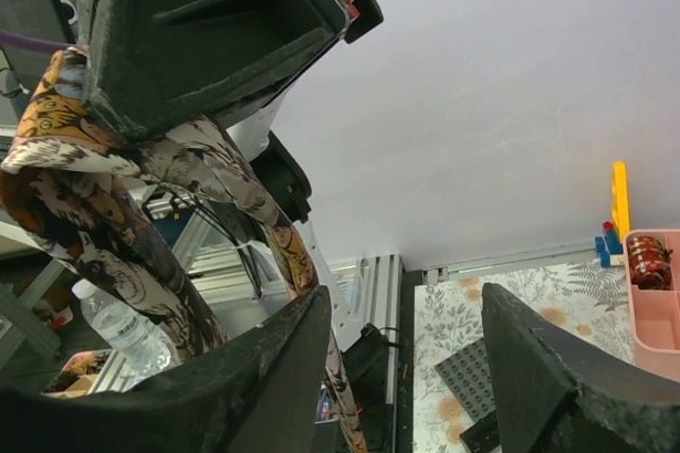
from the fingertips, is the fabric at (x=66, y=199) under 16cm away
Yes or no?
Yes.

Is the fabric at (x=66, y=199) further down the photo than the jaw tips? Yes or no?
No.

